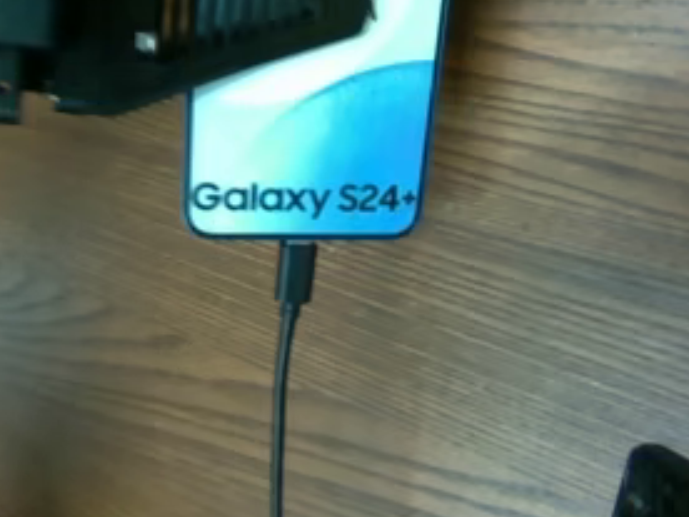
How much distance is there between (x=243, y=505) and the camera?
400 mm

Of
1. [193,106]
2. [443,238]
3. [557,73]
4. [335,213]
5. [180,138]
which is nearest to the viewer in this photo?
[193,106]

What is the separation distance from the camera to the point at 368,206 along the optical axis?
0.26 meters

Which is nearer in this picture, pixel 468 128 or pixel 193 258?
pixel 468 128

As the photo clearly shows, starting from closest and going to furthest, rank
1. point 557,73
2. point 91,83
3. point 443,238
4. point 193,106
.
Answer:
point 91,83 → point 193,106 → point 557,73 → point 443,238

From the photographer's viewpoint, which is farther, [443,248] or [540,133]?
[443,248]

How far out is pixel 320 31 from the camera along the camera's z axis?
220 mm

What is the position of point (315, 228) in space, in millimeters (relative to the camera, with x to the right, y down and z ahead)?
(-10, -10, 256)

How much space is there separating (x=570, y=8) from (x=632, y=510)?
0.21 meters

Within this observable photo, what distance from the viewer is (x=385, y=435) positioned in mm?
351

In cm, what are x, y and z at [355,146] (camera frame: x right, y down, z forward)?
(0.3, -3.5, 25.0)

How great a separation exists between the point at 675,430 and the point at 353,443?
12.7 centimetres

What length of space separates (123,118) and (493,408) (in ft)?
0.70

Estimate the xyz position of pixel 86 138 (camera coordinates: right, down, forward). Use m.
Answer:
(-0.133, -0.061, 0.399)

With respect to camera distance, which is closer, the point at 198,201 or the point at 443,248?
the point at 198,201

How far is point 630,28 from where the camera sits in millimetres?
270

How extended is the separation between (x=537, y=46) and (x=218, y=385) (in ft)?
0.70

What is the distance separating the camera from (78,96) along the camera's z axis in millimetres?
193

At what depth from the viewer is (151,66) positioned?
0.644 ft

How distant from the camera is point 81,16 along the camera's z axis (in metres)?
0.18

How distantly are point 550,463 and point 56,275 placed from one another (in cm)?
26.8

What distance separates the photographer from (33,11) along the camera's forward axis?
0.554 feet

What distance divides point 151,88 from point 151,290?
215mm
